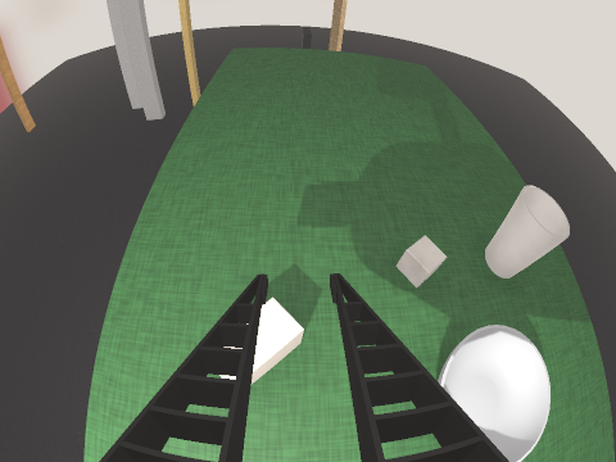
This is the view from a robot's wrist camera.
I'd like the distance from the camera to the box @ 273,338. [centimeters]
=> Roughly 19.6 centimeters from the viewpoint.
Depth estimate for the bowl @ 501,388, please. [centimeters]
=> Estimated at 20.8 centimeters.
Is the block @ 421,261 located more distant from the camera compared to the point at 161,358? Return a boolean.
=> true
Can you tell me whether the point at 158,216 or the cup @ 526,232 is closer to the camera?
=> The cup @ 526,232 is closer.
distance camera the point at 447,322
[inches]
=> 10.2 inches or so.
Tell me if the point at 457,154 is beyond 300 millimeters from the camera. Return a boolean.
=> true
